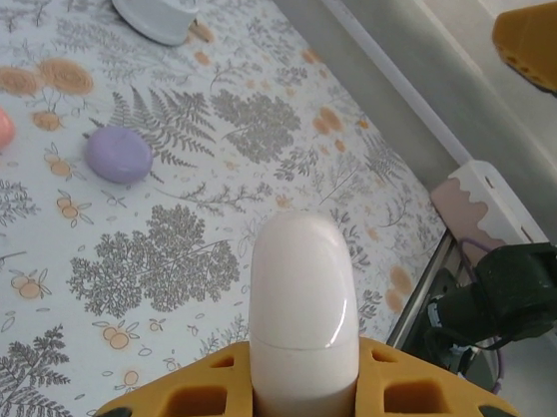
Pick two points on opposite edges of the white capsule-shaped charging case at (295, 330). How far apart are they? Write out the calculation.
Real size ≈ 2.0 cm
Edge pixels: (249, 330), (358, 330)
Apparent size = 358 − 249 = 109 px
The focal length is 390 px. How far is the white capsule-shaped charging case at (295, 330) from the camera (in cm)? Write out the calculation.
Distance = focal length × real size ÷ apparent size = 390 × 2.0 ÷ 109 = 7.2 cm
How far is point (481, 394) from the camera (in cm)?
6.6
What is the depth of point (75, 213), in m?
0.273
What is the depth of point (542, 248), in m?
0.398
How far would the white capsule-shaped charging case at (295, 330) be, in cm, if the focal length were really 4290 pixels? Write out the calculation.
Distance = focal length × real size ÷ apparent size = 4290 × 2.0 ÷ 109 = 78.7 cm
